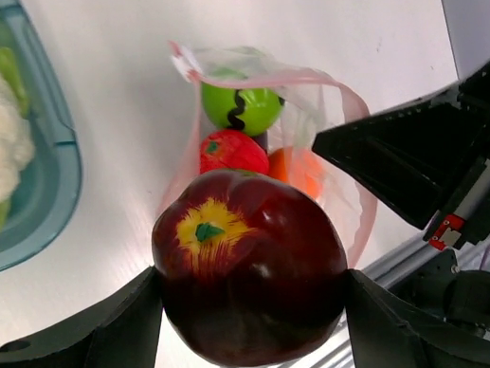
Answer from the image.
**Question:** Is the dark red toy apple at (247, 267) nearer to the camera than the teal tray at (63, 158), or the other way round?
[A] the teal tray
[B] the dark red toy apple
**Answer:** [B]

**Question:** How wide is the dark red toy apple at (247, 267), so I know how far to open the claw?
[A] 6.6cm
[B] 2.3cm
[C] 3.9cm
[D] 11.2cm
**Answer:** [A]

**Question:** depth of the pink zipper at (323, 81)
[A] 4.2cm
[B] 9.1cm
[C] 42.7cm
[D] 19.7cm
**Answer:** [D]

